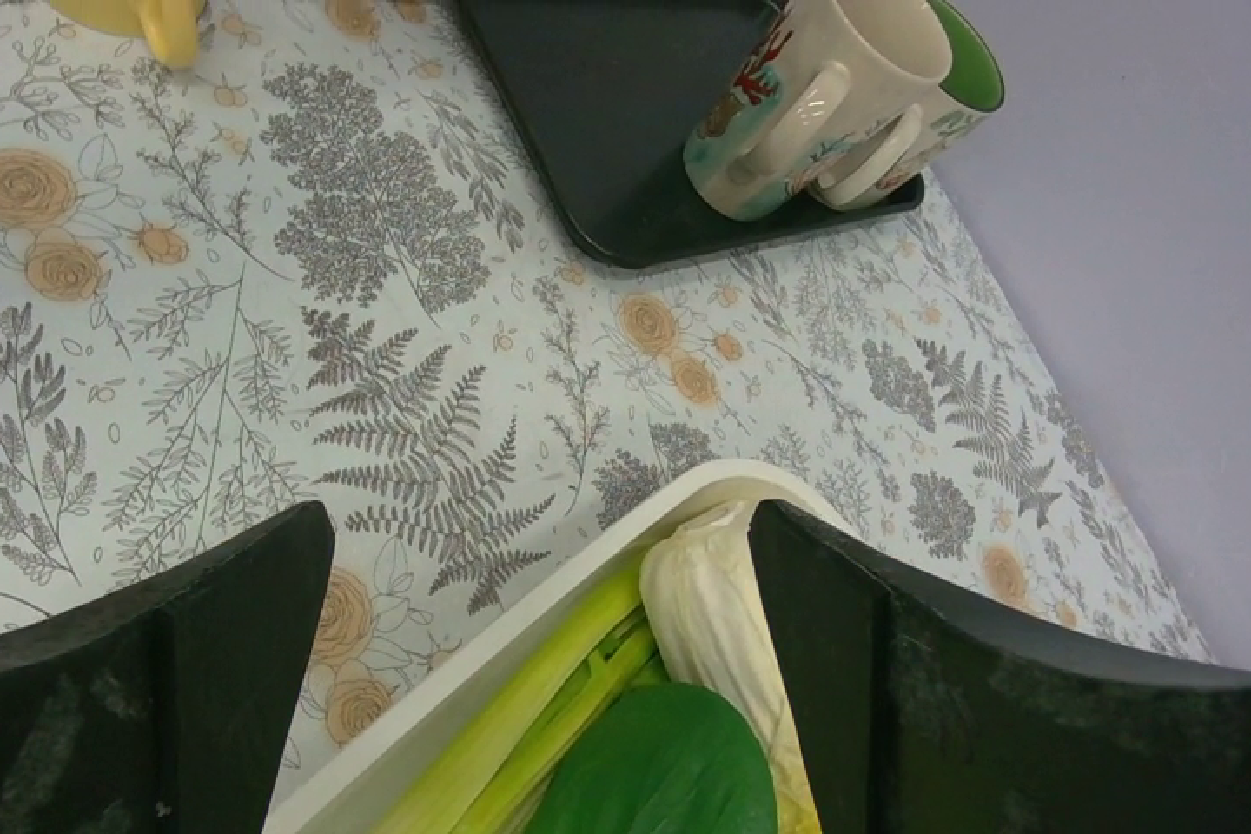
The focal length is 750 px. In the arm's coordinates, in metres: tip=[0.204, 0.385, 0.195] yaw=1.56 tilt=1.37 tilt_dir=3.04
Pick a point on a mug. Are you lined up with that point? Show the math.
Mug: pixel (852, 56)
Spot straight below the gripper: (360, 663)
Offset right in the picture ~ 0.187 m
Offset up in the picture ~ 0.284 m
Picture right, in the arm's axes = (cos(yaw), sin(yaw)) = (cos(1.56), sin(1.56)) = (0.011, 1.000)
Picture up, in the arm's axes = (-sin(yaw), cos(yaw)) = (-1.000, 0.011)
Move = offset right * picture right + offset up * picture up = 0.187 * (0.011, 1.000) + 0.284 * (-1.000, 0.011) = (-0.282, 0.190) m
New position = tip + move = (0.204, 0.385) + (-0.282, 0.190) = (-0.078, 0.575) m
Length of the move = sqrt((-0.282)**2 + 0.190**2) = 0.340 m
Lined up (within 0.02 m)? 0.340 >= 0.02, so no
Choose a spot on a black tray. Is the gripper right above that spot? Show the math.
Black tray: pixel (610, 68)
Spot straight below the gripper: (360, 663)
Offset right in the picture ~ 0.120 m
Offset up in the picture ~ 0.386 m
Picture right, in the arm's axes = (cos(yaw), sin(yaw)) = (cos(1.56), sin(1.56)) = (0.011, 1.000)
Picture up, in the arm's axes = (-sin(yaw), cos(yaw)) = (-1.000, 0.011)
Move = offset right * picture right + offset up * picture up = 0.120 * (0.011, 1.000) + 0.386 * (-1.000, 0.011) = (-0.385, 0.124) m
New position = tip + move = (0.204, 0.385) + (-0.385, 0.124) = (-0.181, 0.509) m
Length of the move = sqrt((-0.385)**2 + 0.124**2) = 0.404 m
Lined up (within 0.02 m)? 0.404 >= 0.02, so no
